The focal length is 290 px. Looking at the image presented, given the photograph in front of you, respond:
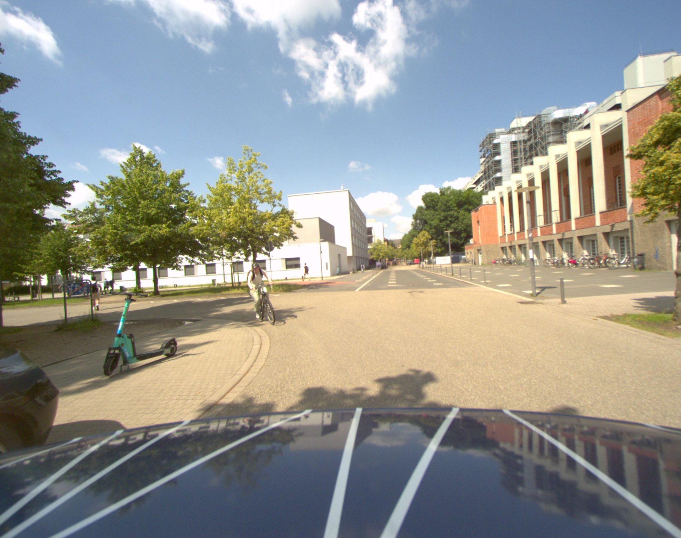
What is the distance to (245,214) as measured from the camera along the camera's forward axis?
16.1 metres

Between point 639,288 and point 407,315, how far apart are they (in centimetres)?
862

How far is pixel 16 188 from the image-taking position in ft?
22.7

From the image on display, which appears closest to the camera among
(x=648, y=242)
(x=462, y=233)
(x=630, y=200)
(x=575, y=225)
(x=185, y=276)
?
(x=630, y=200)

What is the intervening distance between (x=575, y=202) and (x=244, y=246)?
87.4ft

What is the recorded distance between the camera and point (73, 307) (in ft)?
60.4

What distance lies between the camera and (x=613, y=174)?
2151 centimetres

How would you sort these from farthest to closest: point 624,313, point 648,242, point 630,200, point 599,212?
1. point 599,212
2. point 648,242
3. point 624,313
4. point 630,200

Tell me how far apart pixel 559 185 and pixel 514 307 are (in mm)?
29039

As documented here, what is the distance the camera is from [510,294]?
11097mm

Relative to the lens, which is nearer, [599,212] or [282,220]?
[282,220]

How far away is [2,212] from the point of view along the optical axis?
6709 millimetres

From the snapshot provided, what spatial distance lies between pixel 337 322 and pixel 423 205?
2948 inches

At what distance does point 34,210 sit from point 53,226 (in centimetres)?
164

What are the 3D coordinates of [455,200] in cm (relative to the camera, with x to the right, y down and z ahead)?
(2886, -1706, 6937)

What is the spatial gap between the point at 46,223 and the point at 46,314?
10.7 m

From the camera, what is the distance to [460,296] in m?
11.3

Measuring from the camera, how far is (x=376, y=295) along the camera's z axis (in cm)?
1319

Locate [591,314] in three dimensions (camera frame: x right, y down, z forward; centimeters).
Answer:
(635, 116, 678)

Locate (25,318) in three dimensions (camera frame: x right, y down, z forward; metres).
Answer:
(-15.82, 2.47, 15.68)

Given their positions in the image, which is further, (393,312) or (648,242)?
(648,242)

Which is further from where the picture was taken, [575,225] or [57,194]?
[575,225]

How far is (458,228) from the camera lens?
221 feet
